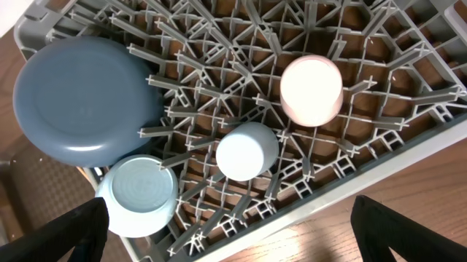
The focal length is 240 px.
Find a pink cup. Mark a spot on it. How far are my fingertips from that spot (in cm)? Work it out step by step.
Where the fingertips would meet: at (230, 216), depth: about 9.5 cm
Pink cup: at (311, 90), depth: about 22.8 cm
Ahead = object depth - fingertip depth = 22.8 - 9.5 = 13.3 cm
Right of the fingertips: about 7.8 cm
Down from the fingertips: about -7.3 cm
Total distance = sqrt(ahead^2 + right^2 + down^2) = sqrt(13.3^2 + 7.8^2 + (-7.3)^2) = 17.1 cm
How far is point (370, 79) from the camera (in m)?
0.254
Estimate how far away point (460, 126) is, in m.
0.267
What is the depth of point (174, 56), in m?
0.399
